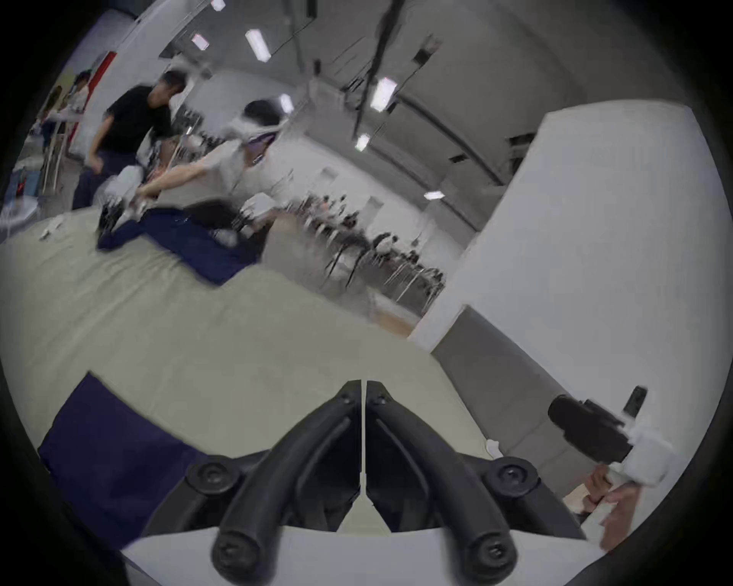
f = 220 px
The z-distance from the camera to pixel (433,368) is 111.3 centimetres.
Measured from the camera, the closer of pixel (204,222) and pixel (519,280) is pixel (204,222).
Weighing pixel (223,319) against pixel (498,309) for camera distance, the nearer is pixel (223,319).
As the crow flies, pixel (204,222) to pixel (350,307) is 200.7 centimetres.
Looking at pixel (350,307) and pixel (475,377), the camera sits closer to pixel (475,377).
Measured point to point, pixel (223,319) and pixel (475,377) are 109.0 centimetres apart.
